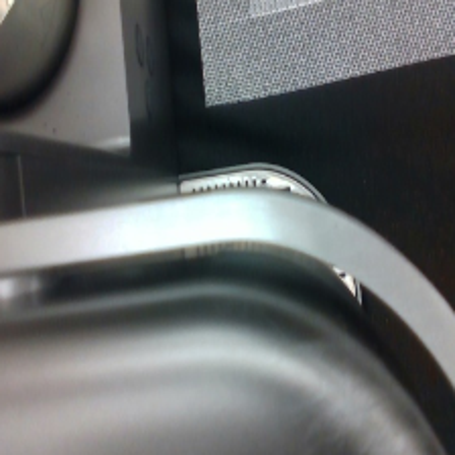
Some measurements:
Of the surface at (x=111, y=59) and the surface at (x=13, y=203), the surface at (x=13, y=203) is higher.
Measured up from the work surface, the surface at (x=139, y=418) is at 12.1 inches.
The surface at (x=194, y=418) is 12.1 inches above the work surface.
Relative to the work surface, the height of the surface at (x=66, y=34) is 5.2 inches.
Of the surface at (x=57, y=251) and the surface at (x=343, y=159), the surface at (x=57, y=251) is higher.
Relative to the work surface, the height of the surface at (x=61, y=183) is 8.6 inches.
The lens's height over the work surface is 15.3 inches.
